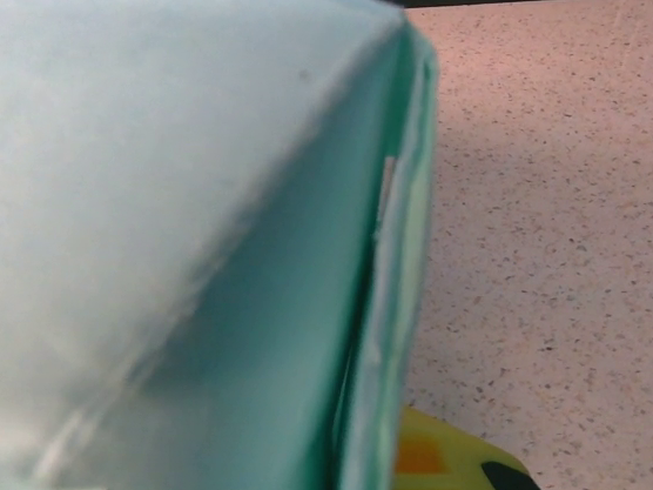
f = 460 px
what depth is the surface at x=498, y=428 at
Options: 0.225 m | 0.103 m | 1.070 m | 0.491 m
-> 0.225 m
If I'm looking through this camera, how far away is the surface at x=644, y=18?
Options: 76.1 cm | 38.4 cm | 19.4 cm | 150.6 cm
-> 38.4 cm
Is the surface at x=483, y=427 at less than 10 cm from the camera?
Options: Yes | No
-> No
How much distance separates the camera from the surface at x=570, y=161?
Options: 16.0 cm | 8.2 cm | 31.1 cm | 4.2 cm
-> 31.1 cm
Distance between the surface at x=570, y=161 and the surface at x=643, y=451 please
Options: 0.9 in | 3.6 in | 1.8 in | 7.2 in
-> 7.2 in
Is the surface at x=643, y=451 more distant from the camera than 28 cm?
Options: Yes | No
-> No
